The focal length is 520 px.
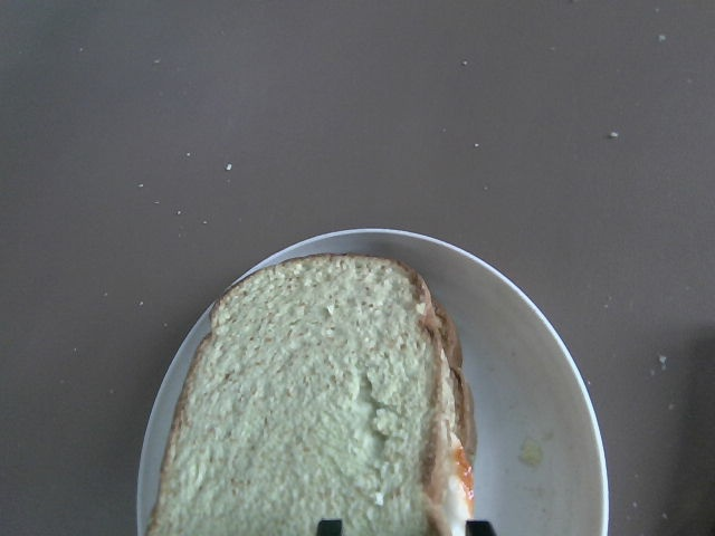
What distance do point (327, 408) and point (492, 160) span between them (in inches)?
5.76

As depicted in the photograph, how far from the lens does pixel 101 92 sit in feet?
1.378

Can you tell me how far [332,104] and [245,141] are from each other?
6.3 centimetres

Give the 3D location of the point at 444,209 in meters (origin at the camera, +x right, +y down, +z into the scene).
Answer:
(0.042, -0.028, 0.257)

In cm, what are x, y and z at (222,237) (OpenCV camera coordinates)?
(-8.2, -1.7, 31.0)

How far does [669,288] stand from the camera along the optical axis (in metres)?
0.204

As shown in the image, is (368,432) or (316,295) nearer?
(368,432)

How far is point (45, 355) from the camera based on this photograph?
0.338 m

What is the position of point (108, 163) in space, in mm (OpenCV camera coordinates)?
(-185, -76, 382)

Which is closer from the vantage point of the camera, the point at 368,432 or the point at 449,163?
the point at 368,432

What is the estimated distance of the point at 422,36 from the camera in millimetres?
302

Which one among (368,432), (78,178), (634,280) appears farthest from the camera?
(78,178)

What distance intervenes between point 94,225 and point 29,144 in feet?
0.459

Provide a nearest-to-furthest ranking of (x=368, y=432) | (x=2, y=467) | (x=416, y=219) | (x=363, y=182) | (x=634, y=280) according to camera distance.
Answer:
1. (x=368, y=432)
2. (x=634, y=280)
3. (x=416, y=219)
4. (x=363, y=182)
5. (x=2, y=467)

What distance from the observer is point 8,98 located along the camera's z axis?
48.2 cm

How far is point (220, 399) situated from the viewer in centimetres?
20.8

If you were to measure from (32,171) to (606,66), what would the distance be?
422 mm

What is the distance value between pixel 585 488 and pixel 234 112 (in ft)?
0.965

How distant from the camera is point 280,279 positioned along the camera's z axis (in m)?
0.227

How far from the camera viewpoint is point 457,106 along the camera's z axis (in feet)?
0.902

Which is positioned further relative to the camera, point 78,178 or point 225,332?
point 78,178

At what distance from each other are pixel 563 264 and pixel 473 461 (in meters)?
0.092

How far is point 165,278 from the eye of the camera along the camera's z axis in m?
0.318
